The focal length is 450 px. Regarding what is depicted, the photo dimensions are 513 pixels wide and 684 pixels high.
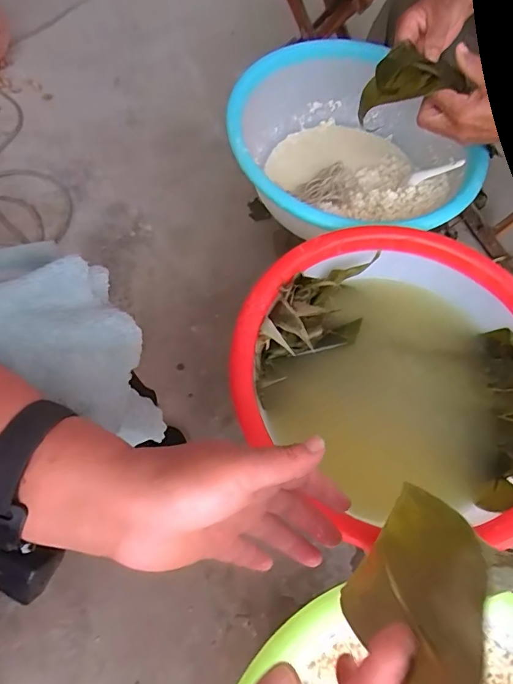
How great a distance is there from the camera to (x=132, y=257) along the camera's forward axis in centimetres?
99.9

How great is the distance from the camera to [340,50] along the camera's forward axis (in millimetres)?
702

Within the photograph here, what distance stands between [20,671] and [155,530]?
24.34 inches

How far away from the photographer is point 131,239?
1.000 metres

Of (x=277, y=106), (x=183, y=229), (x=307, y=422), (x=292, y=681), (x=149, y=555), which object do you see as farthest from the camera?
(x=183, y=229)

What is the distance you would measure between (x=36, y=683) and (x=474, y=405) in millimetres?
701

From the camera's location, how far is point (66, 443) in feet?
0.788

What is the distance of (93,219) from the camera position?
104.5 centimetres

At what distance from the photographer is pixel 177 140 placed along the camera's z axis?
106.1cm

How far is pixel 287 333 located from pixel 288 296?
0.043 metres

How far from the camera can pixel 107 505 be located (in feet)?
0.767

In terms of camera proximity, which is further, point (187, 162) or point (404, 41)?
point (187, 162)

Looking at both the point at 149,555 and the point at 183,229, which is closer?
the point at 149,555

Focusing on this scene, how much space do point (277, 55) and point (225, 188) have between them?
38.8cm

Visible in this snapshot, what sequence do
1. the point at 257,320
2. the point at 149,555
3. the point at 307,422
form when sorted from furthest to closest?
the point at 307,422
the point at 257,320
the point at 149,555

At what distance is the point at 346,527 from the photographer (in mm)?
399

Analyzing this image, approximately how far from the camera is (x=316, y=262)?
0.534 m

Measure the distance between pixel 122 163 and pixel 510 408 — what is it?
0.927 m

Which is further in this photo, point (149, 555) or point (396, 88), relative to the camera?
point (396, 88)

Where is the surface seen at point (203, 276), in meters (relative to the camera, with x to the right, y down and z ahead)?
(-0.106, -0.132, 0.907)

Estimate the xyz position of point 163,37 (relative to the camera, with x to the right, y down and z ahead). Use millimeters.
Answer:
(-261, -852, 1267)

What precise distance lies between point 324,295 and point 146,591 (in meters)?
0.503

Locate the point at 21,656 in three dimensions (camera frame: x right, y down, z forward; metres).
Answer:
(-0.339, 0.454, 0.654)
